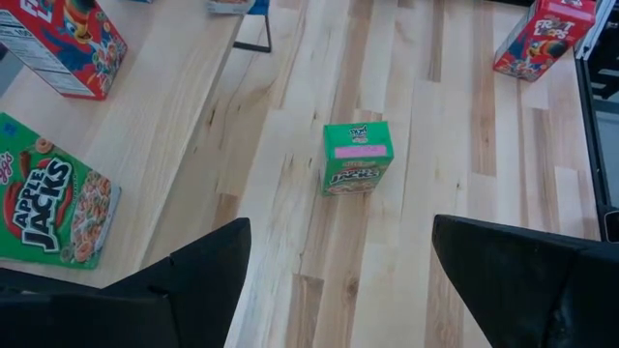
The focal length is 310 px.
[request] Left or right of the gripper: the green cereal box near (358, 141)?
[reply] Right
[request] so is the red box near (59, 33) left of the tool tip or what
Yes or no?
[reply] Yes
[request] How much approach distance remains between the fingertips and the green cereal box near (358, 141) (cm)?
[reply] 22.8 centimetres
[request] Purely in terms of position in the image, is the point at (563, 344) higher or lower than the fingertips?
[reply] Lower
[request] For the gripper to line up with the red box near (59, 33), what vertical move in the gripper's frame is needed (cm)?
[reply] 7.9 centimetres up
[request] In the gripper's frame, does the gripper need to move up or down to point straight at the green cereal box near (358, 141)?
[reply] Down
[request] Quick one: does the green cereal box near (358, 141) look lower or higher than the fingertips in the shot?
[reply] Higher
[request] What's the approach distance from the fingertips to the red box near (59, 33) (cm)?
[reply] 17.7 centimetres
